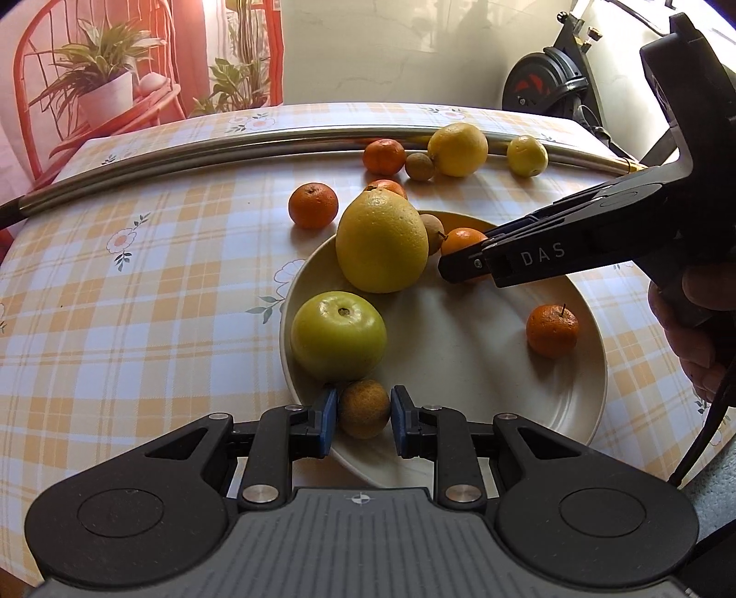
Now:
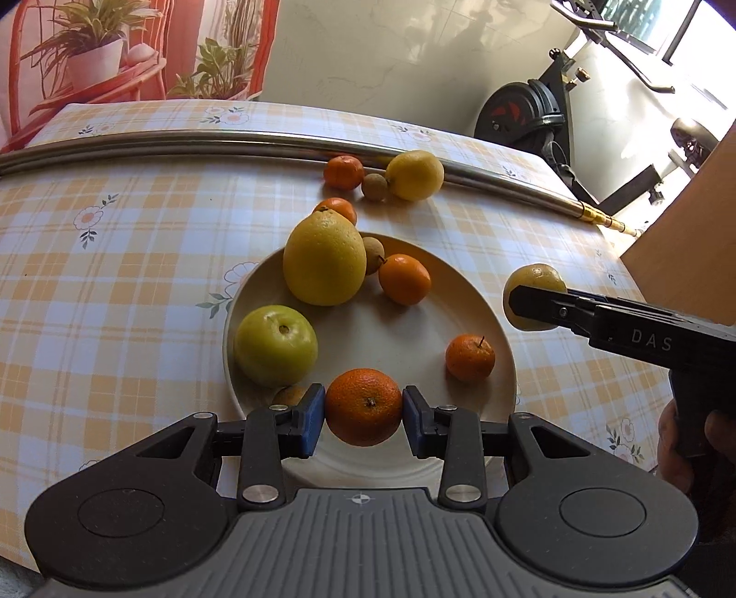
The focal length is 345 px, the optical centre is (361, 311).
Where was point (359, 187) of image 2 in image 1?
[403, 170]
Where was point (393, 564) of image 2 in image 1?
on the gripper
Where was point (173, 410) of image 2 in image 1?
hidden
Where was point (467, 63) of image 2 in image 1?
[479, 43]
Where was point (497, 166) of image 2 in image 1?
[534, 133]
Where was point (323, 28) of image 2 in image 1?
[330, 32]
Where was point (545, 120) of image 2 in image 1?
[569, 86]
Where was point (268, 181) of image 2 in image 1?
[306, 176]
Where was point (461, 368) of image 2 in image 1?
[545, 342]
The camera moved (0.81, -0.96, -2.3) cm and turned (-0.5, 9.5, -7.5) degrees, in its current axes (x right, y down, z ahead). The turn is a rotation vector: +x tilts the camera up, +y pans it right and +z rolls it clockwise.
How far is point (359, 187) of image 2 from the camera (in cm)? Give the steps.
In image 1: (403, 170)
Lens distortion: too large to triangulate
Depth by eye: about 34.6 cm
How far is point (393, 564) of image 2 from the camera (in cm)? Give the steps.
In image 1: it moves with the camera, so can't triangulate
Depth by eye: about 4.3 cm
